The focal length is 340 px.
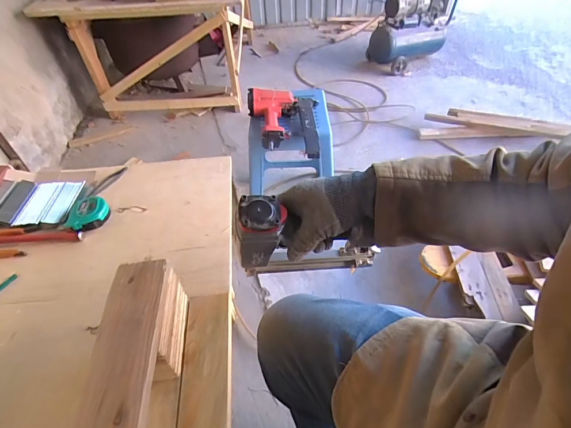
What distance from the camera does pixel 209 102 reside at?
5.965 feet

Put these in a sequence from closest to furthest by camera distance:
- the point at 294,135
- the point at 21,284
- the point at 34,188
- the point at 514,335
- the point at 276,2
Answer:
the point at 514,335, the point at 21,284, the point at 34,188, the point at 294,135, the point at 276,2

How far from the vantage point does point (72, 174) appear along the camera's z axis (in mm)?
718

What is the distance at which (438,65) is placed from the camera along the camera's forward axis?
206.9 cm

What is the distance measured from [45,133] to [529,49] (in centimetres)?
285.0

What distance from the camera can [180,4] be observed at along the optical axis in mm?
1381

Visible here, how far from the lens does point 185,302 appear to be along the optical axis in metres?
0.501

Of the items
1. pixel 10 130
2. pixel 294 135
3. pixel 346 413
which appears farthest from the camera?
pixel 10 130

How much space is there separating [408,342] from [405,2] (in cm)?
187.0

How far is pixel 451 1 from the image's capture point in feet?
6.972

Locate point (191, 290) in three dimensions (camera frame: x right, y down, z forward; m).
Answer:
(-0.154, 0.126, 0.557)

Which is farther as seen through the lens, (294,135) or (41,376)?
(294,135)

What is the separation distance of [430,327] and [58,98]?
1.952 metres

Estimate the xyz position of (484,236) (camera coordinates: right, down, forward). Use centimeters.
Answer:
(23.2, 2.7, 39.4)

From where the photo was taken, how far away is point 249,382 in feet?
3.158

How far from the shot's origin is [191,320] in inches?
19.40

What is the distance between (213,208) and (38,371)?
36.5 cm

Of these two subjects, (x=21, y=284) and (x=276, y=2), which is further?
(x=276, y=2)

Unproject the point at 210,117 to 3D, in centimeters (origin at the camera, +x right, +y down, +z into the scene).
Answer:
(-40.5, -52.7, 183.5)

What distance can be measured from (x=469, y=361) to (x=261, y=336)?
346mm

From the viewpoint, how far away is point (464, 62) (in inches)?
80.78

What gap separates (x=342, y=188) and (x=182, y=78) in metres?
1.881
